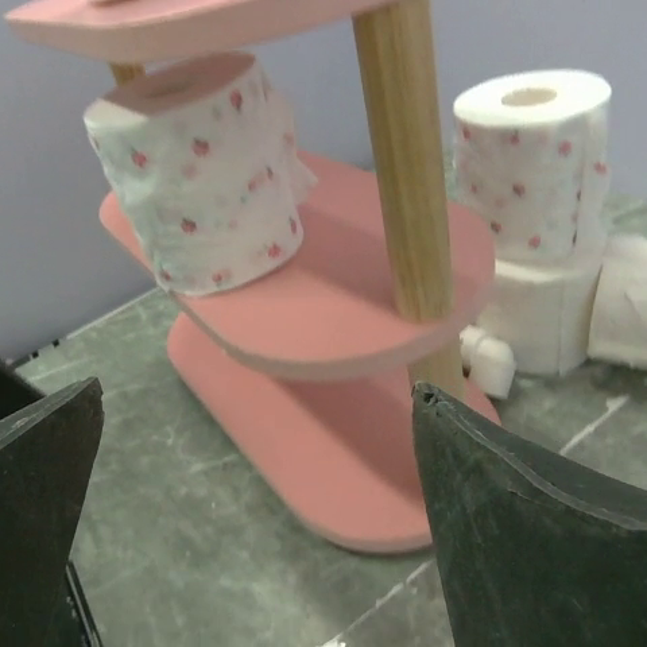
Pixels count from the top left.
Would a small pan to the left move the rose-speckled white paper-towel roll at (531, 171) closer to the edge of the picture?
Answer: yes
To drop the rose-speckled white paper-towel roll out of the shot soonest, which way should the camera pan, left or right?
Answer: left
